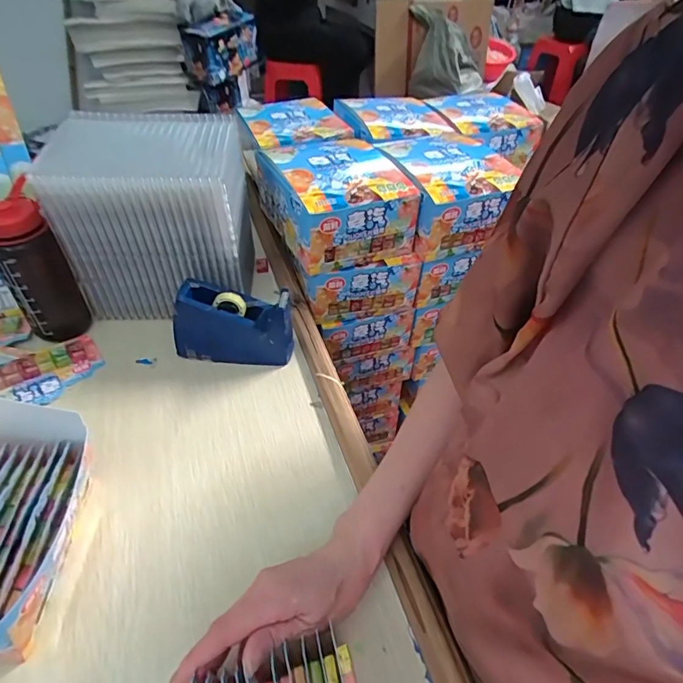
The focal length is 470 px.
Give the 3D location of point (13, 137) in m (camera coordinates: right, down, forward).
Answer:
(-0.402, -0.250, 0.572)

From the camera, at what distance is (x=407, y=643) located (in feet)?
1.19

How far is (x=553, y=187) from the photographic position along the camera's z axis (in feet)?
0.66

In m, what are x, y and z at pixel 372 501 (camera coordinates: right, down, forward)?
(0.026, 0.134, 0.388)

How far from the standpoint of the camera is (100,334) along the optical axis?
0.61 metres

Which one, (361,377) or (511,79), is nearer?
(361,377)

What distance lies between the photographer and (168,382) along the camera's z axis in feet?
1.78

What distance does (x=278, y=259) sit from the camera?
689 millimetres

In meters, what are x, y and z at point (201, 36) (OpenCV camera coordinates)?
(-0.509, -1.109, 1.694)

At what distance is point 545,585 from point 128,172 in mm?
661

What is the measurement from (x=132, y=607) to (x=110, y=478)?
133mm

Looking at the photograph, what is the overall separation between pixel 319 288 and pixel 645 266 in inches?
17.95

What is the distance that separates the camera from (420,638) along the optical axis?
1.180 ft

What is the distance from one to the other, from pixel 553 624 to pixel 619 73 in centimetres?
23.7

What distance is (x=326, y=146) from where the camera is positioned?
0.66 m

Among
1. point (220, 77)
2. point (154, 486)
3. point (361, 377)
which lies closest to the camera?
point (154, 486)

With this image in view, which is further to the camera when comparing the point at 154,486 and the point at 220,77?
the point at 220,77

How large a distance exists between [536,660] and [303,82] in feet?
7.90

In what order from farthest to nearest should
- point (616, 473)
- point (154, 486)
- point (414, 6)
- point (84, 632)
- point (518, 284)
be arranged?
point (414, 6) > point (154, 486) > point (84, 632) > point (518, 284) > point (616, 473)

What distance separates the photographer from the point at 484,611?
259 millimetres

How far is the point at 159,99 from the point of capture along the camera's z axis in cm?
190.0

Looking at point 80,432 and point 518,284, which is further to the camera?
point 80,432

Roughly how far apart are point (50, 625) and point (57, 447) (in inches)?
5.44
